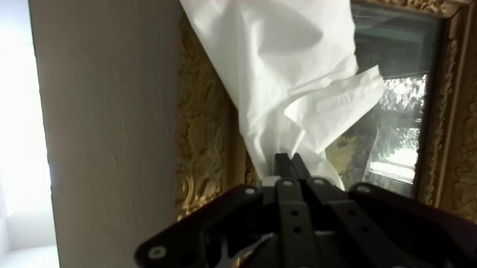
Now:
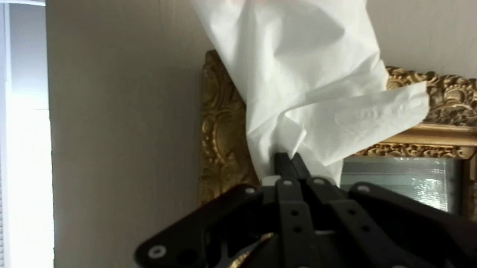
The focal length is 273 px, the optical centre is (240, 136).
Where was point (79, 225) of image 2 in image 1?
[59, 43]
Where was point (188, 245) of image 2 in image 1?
on the gripper
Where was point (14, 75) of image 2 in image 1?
out of view
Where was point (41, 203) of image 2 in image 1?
[29, 140]
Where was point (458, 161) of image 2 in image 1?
[441, 19]
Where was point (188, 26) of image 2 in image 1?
out of view
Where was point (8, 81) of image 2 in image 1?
out of view
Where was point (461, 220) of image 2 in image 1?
on the gripper
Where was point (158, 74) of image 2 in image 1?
out of view
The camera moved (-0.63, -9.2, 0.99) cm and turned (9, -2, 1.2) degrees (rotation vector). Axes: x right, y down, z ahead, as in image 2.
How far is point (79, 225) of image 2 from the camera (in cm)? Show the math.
In image 1: (59, 43)
Lens distortion: small
Corrected for the turn = (59, 43) rotated by (-9, 2, -1.2) degrees = (78, 94)
Disparity in y = 94 - 225 = -131 px
Pixels from centre = 94 - 136 = -42 px
Depth = (focal length · move down - pixels from centre · move ahead) / disparity = (273 · (-9.2) - (-42) · 0.99) / (-131) = (-2511.6 - (-41.58)) / (-131) = -2470.02 / (-131) = 18.9 cm
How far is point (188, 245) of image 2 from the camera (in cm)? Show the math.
In image 1: it moves with the camera, so can't triangulate
Estimated depth ≈ 8.8 cm
